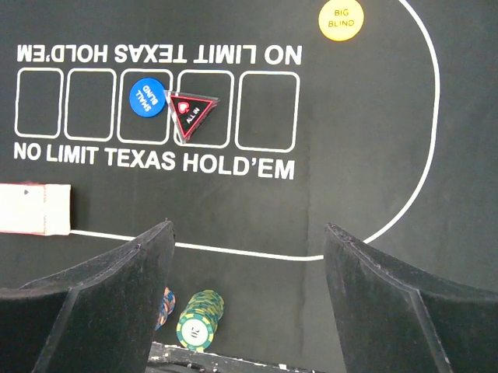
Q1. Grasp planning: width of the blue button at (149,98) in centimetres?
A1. approx. 4.8 cm

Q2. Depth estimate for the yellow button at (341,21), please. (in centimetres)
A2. approx. 34.6 cm

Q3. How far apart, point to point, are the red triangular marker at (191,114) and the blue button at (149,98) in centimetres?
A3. approx. 6.3 cm

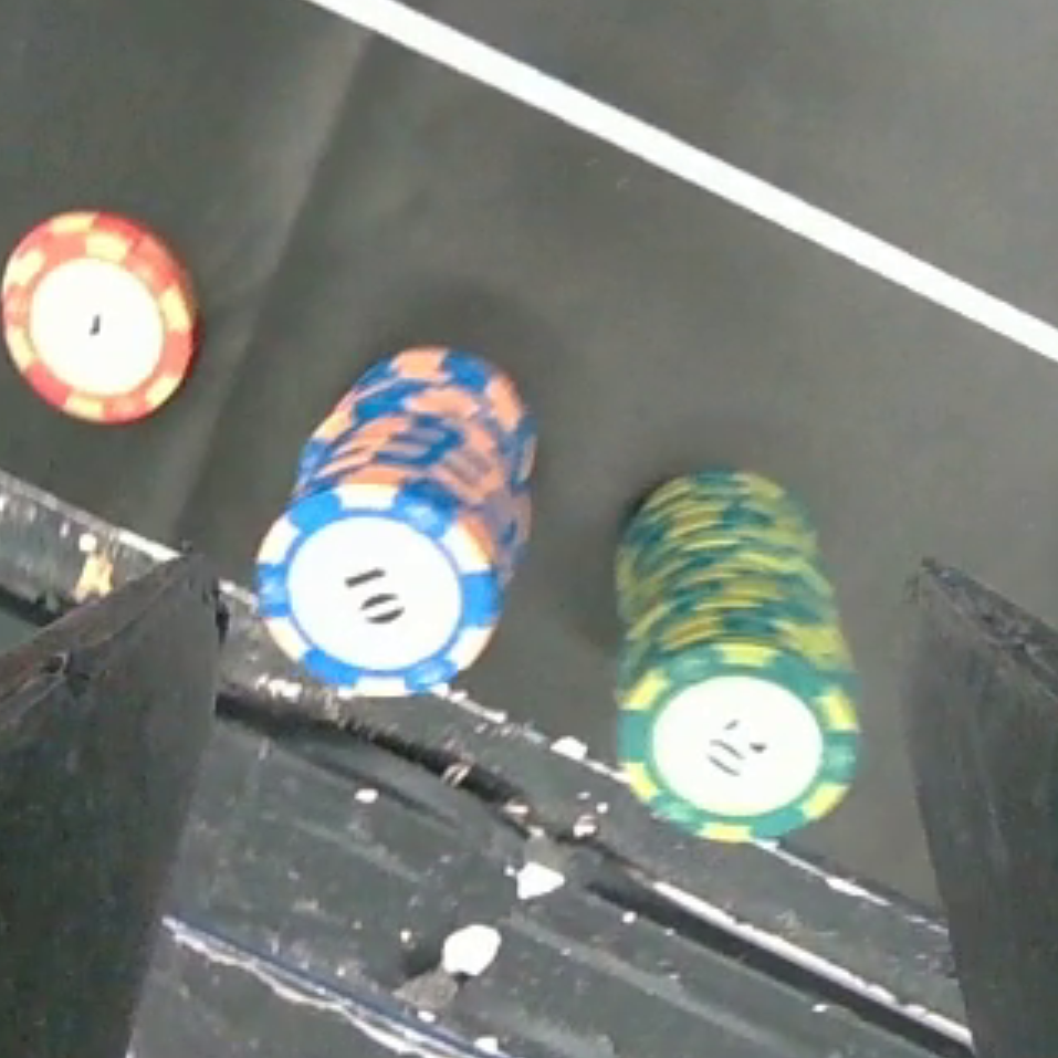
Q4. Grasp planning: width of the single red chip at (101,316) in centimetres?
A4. approx. 4.2 cm

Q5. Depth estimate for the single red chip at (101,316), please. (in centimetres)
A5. approx. 26.6 cm

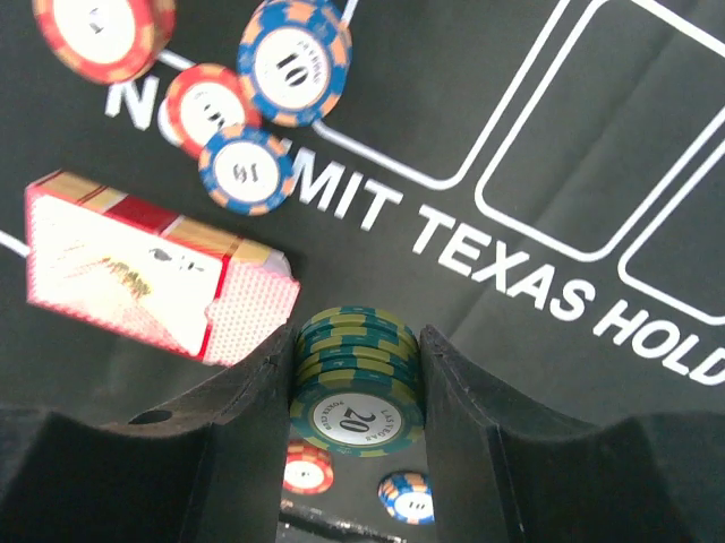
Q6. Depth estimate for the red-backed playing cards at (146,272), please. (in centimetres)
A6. approx. 20.3 cm

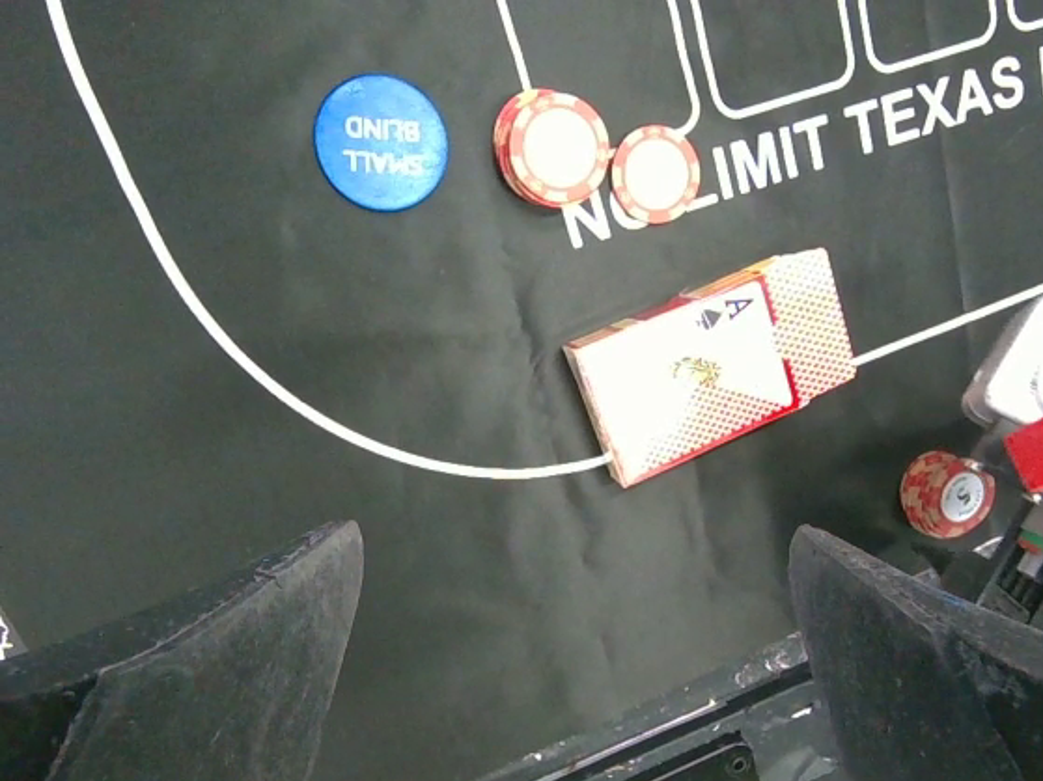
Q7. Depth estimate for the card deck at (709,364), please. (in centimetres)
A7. approx. 31.7 cm

